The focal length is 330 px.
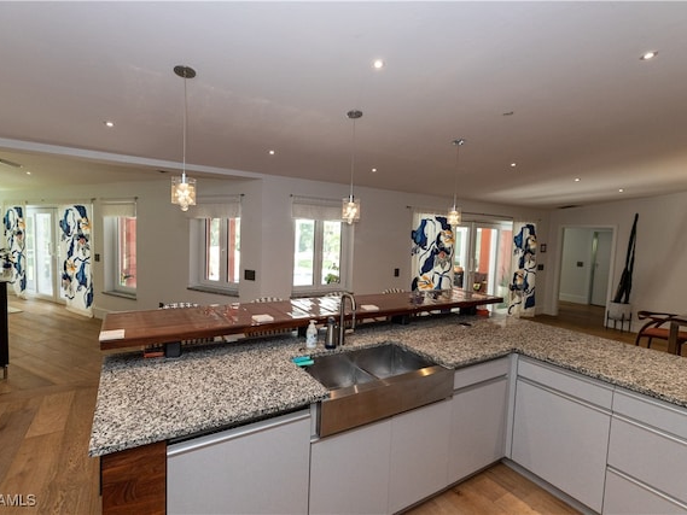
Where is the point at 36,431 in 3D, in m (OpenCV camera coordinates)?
(-2.34, 1.33, 2.52)

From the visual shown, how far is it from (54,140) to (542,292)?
835 centimetres

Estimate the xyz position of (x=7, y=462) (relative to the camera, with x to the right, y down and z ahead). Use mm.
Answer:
(-2220, 1357, 2186)

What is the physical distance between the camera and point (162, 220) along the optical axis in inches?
187

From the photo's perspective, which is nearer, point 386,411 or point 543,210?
point 386,411

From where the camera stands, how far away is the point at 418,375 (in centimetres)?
180

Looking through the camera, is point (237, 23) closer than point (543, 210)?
Yes

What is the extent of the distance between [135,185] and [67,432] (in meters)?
3.64

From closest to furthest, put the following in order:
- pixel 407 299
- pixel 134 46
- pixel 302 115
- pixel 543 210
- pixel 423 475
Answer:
pixel 134 46
pixel 423 475
pixel 302 115
pixel 407 299
pixel 543 210

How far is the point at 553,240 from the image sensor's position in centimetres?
738

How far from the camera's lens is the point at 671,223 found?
228 inches

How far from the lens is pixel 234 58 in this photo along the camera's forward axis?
1624 mm

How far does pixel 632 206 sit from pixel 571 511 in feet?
20.9

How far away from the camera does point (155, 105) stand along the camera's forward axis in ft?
7.05

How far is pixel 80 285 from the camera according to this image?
232 inches

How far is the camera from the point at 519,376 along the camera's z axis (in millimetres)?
2226

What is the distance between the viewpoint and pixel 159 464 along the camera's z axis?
3.89ft

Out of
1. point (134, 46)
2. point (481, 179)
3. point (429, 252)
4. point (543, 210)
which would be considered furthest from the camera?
point (543, 210)

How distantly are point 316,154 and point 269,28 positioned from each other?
1.81 m

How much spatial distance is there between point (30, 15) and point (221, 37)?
73cm

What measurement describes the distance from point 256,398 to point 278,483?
384mm

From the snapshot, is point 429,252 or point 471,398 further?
point 429,252

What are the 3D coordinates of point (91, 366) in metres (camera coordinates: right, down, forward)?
(-2.87, 1.23, 3.77)
